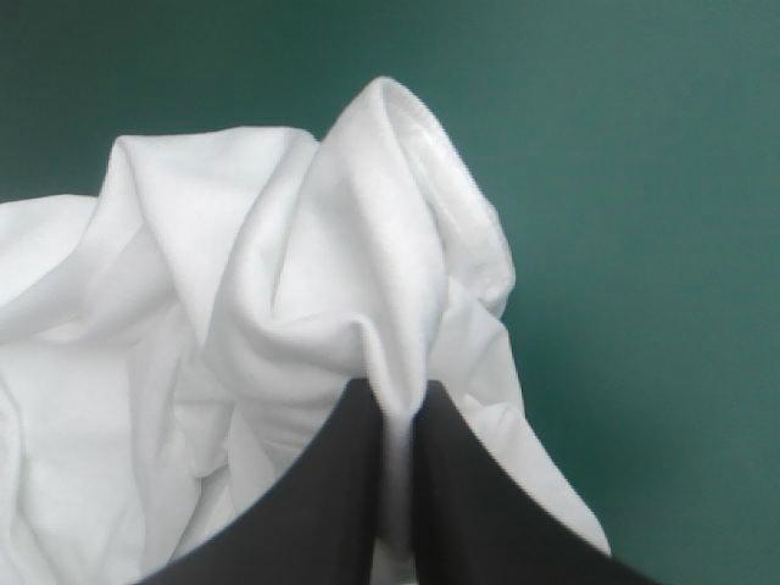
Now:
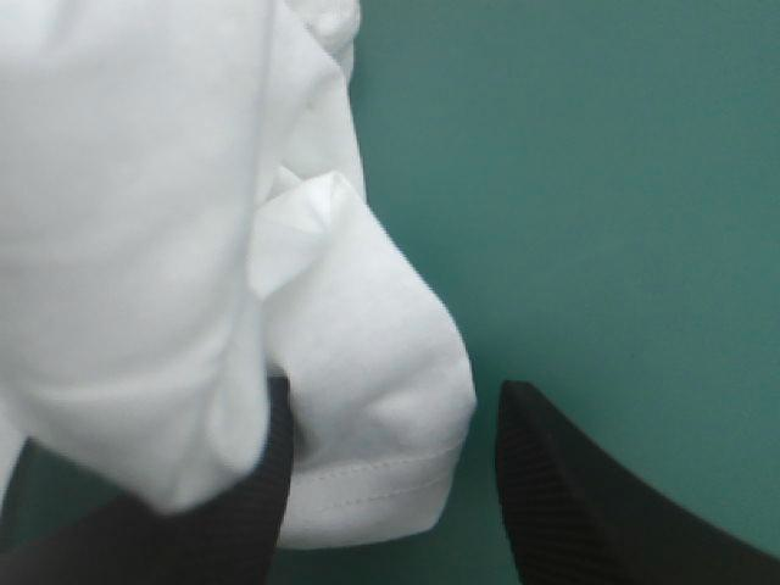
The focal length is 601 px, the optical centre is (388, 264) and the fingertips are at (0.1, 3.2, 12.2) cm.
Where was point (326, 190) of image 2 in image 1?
[500, 415]
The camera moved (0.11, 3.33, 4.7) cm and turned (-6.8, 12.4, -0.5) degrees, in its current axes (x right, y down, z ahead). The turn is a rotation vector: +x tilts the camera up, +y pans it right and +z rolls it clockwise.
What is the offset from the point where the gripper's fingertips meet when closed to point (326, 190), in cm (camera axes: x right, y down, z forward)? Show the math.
Same point in image 1: (500, 415)
Lens distortion: small
Corrected for the turn = (500, 415) rotated by (6.8, -12.4, 0.5) degrees = (367, 339)
Shift in y = 339 − 190 = 149 px
Pixels from centre = 339 − 264 = 75 px
Depth = (focal length × move down − pixels from centre × move ahead) / shift = (601 × 3.33 − 75 × 4.7) / 149 = (2001.33 − 352.5) / 149 = 1648.83 / 149 = 11.1 cm
Right of the camera = (x − centre x) × depth / focal length = (326 − 388) × 11.1 / 601 = -1.1 cm
Down from the camera = (y − centre y) × depth / focal length = (190 − 264) × 11.1 / 601 = -1.4 cm
Offset = (right, down, depth) − fingertips = (-1.1, -1.4, 11.1) − (0.1, 3.2, 12.2) = (-1.2, -4.6, -1.1) cm
Between the fingers? no
